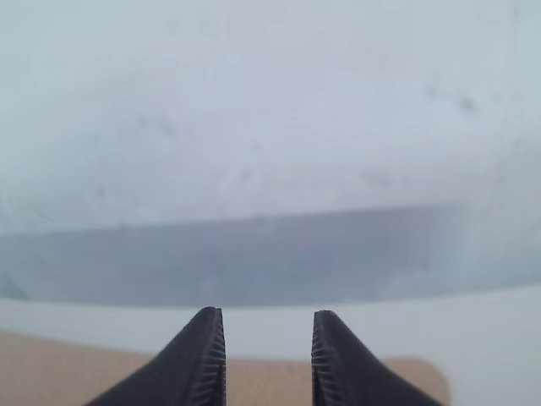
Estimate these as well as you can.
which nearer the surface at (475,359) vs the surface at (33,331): The surface at (475,359)
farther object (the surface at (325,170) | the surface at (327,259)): The surface at (327,259)
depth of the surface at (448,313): 41.4cm
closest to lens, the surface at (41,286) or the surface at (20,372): The surface at (20,372)
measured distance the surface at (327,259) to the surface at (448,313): 44.5cm
